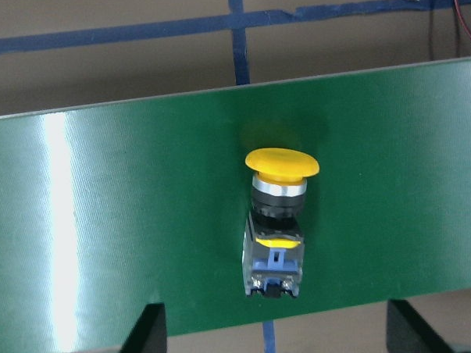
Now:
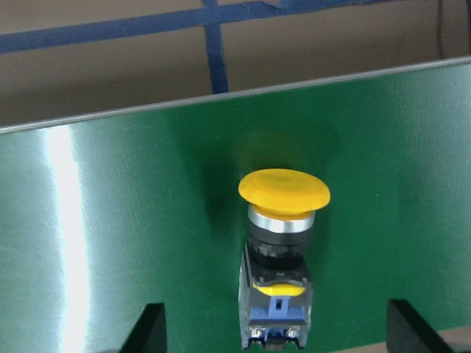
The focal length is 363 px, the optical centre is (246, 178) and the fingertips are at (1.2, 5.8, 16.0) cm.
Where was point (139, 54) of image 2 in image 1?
[176, 51]
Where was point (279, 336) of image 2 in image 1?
[276, 285]
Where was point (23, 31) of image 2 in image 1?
[79, 29]
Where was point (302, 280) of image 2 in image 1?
[295, 235]
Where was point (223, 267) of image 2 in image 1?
[230, 233]
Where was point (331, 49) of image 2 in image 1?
[337, 51]
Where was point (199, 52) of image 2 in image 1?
[226, 51]
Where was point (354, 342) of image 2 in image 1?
[340, 302]
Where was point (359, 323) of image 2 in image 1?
[345, 286]
